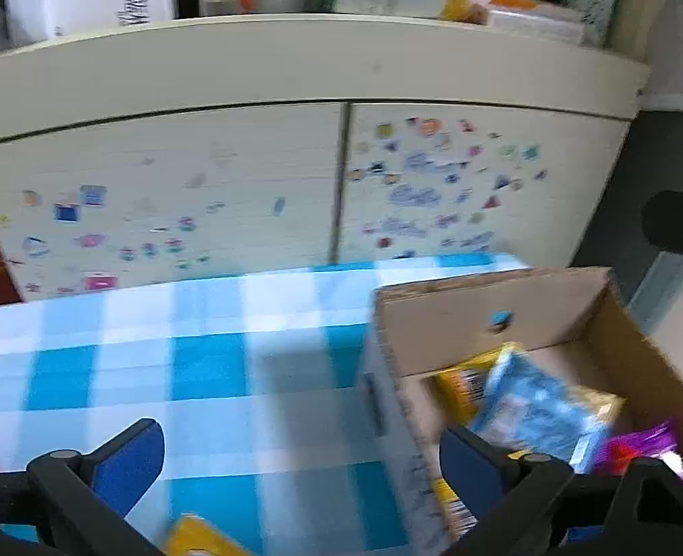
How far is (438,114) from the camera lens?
0.346 m

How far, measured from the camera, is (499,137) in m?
0.372

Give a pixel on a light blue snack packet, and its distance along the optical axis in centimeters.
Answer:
[535, 409], 27.7 centimeters

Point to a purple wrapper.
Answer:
(648, 444)

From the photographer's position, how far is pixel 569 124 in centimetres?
37.6

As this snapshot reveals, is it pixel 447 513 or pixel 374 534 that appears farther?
pixel 374 534

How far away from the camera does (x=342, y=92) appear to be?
317 millimetres

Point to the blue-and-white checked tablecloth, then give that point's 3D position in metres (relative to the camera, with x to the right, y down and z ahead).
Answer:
[157,362], at (-0.128, 0.058, 0.331)

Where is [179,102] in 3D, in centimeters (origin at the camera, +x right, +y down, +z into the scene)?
(-10.0, -11.2, 29.1)

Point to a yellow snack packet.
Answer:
[466, 381]

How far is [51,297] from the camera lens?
1.201 feet

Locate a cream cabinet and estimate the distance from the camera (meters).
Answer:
[252, 84], 0.297 meters

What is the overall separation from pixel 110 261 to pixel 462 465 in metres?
0.325

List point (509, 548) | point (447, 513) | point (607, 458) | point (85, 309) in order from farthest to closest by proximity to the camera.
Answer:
point (85, 309) → point (607, 458) → point (447, 513) → point (509, 548)

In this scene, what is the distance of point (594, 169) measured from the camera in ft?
1.367

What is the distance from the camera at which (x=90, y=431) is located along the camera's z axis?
286 millimetres

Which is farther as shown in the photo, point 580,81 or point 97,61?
point 580,81

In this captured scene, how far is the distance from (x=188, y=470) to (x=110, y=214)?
0.613 ft

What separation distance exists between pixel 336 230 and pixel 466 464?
0.965 ft

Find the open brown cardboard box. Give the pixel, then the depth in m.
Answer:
(648,362), 0.303 m

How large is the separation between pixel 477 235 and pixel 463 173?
73mm

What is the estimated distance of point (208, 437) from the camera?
29.4 centimetres

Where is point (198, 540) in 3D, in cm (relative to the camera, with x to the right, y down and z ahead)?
(-7.4, 13.7, 23.1)
